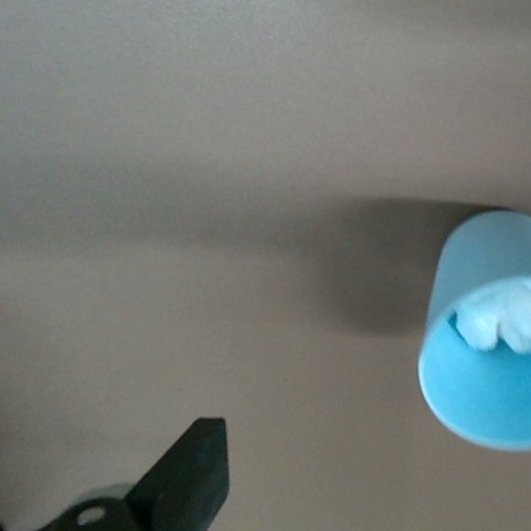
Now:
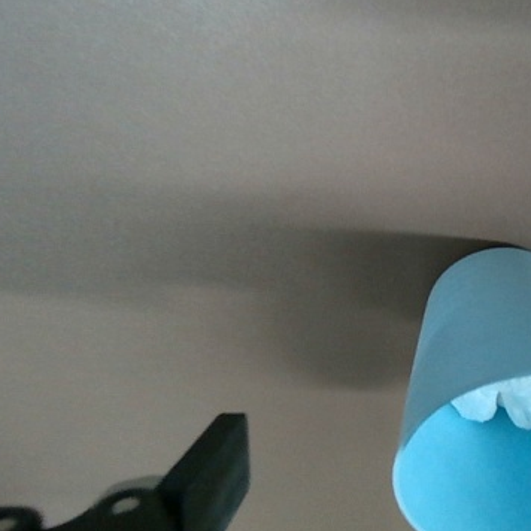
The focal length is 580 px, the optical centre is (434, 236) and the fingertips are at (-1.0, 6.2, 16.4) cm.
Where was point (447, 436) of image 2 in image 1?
[460, 361]
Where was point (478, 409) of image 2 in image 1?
[481, 336]
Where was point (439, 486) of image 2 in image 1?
[455, 393]
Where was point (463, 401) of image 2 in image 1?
[469, 330]
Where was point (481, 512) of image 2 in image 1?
[488, 414]
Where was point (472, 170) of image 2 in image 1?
[475, 148]
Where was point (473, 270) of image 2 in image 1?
[477, 227]
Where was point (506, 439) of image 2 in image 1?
[508, 365]
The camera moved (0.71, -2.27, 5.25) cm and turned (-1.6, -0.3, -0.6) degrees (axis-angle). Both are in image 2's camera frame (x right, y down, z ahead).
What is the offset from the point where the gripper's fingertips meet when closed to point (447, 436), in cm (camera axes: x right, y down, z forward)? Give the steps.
Match in image 1: (460, 361)
Lens distortion: small
With the camera's turn undone = (460, 361) rotated by (1.6, 0.3, 0.6) degrees = (462, 344)
Shift in y = 344 - 436 = -92 px
Pixels from centre = 344 - 236 = 108 px
Depth = (focal length * move down - pixels from centre * move ahead) / shift = (580 * (-2.27) - 108 * 5.25) / (-92) = (-1316.6 - 567) / (-92) = -1883.6 / (-92) = 20.5 cm
Right of the camera = (x - centre x) * depth / focal length = (447 - 434) * 20.5 / 580 = 0.5 cm
Down from the camera = (y - centre y) * depth / focal length = (436 - 236) * 20.5 / 580 = 7.1 cm
Offset = (right, down, depth) - fingertips = (0.5, 7.1, 20.5) - (-1.0, 6.2, 16.4) = (1.5, 0.9, 4.1) cm
Would the fingertips close on that exact spot? no
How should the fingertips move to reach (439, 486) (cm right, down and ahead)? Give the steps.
Match in image 1: (455, 393)
Lens distortion: small
With the camera's turn undone = (455, 393) rotated by (1.6, 0.3, 0.6) degrees = (456, 376)
Shift in y = 376 - 486 = -110 px
Pixels from centre = 376 - 236 = 140 px
Depth = (focal length * move down - pixels from centre * move ahead) / shift = (580 * (-2.27) - 140 * 5.25) / (-110) = (-1316.6 - 735) / (-110) = -2051.6 / (-110) = 18.7 cm
Right of the camera = (x - centre x) * depth / focal length = (439 - 434) * 18.7 / 580 = 0.2 cm
Down from the camera = (y - centre y) * depth / focal length = (486 - 236) * 18.7 / 580 = 8.1 cm
Offset = (right, down, depth) - fingertips = (0.2, 8.1, 18.7) - (-1.0, 6.2, 16.4) = (1.2, 1.9, 2.3) cm
Would the fingertips close on that exact spot? no
